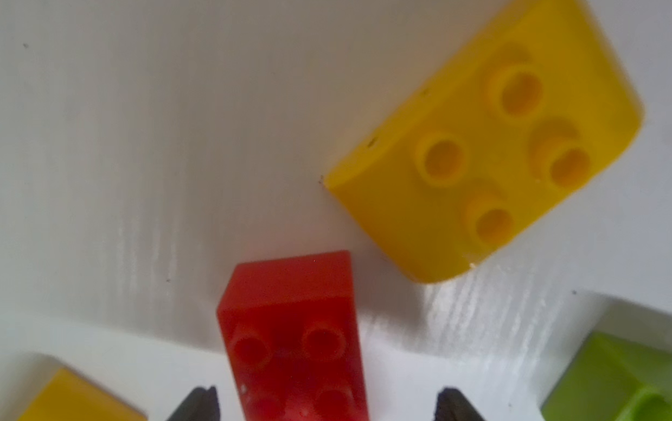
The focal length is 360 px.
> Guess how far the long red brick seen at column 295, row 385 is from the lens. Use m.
~0.082 m
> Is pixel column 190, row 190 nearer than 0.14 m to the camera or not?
yes
